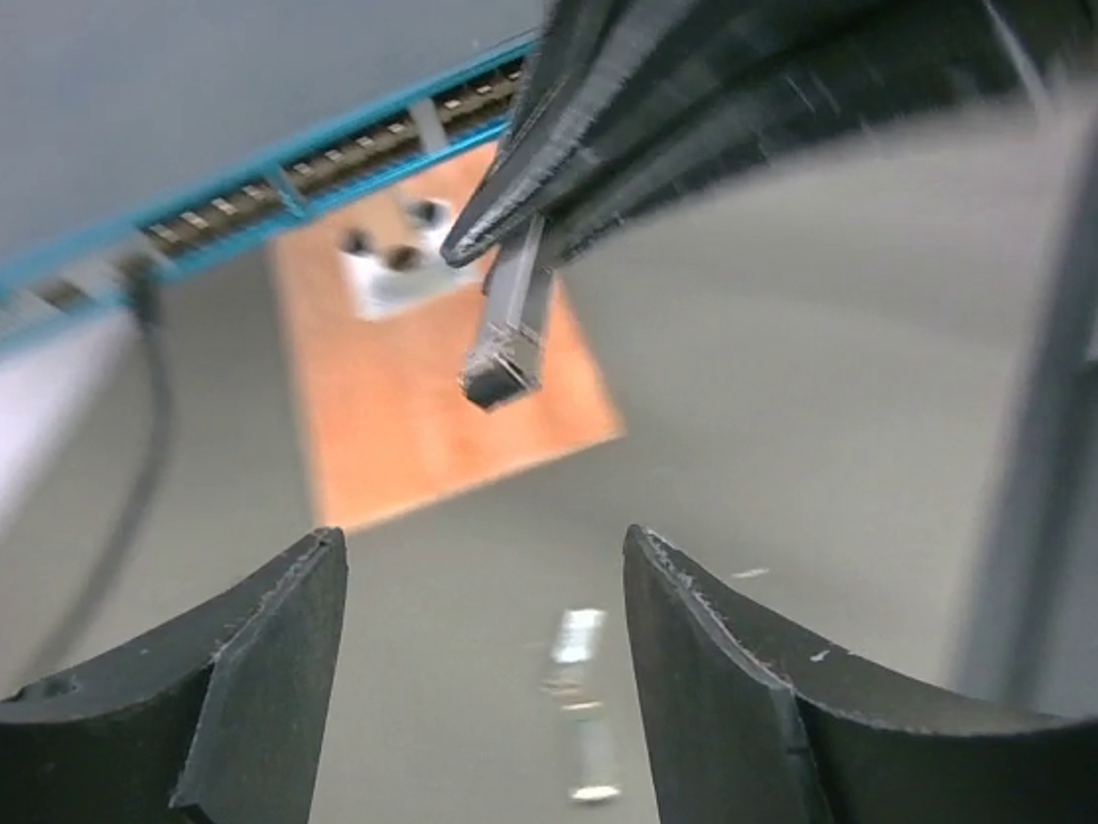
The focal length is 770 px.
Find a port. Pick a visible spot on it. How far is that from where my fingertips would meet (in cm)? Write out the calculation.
Where the fingertips would meet: at (482, 548), depth ~ 14.9 cm
Port: at (251, 202), depth ~ 33.1 cm
Ahead = object depth - fingertip depth = 33.1 - 14.9 = 18.2 cm
Right of the fingertips ~ -9.8 cm
Down from the fingertips ~ -12.5 cm
Total distance = sqrt(ahead**2 + right**2 + down**2) = sqrt(18.2**2 + (-9.8)**2 + (-12.5)**2) = 24.2 cm
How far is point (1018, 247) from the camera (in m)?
0.552
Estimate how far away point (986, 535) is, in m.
0.472
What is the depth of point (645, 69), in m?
0.143
